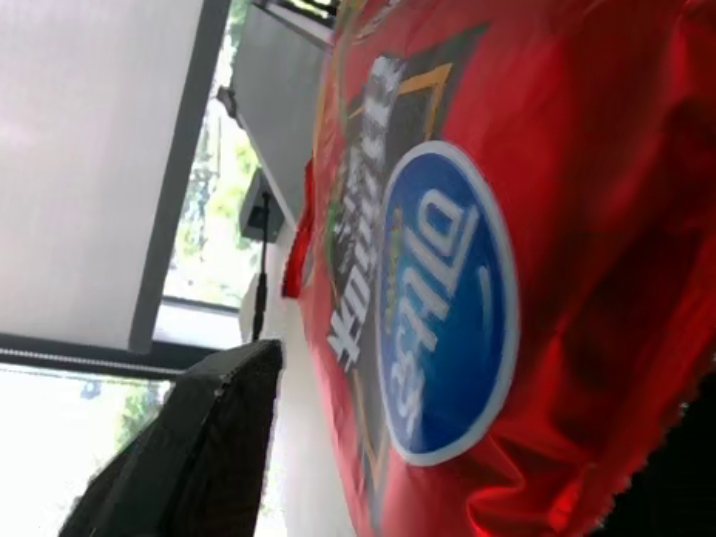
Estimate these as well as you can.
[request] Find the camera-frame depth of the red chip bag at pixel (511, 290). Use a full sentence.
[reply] In camera coordinates, the red chip bag at pixel (511, 290) has a depth of 0.068 meters.
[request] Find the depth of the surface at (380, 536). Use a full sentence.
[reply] In camera coordinates, the surface at (380, 536) has a depth of 0.101 meters.
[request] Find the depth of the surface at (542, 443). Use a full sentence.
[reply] In camera coordinates, the surface at (542, 443) has a depth of 0.064 meters.
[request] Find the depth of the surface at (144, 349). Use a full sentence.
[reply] In camera coordinates, the surface at (144, 349) has a depth of 0.995 meters.
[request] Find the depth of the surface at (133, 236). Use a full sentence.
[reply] In camera coordinates, the surface at (133, 236) has a depth of 0.910 meters.
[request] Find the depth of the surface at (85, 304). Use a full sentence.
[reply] In camera coordinates, the surface at (85, 304) has a depth of 0.932 meters.
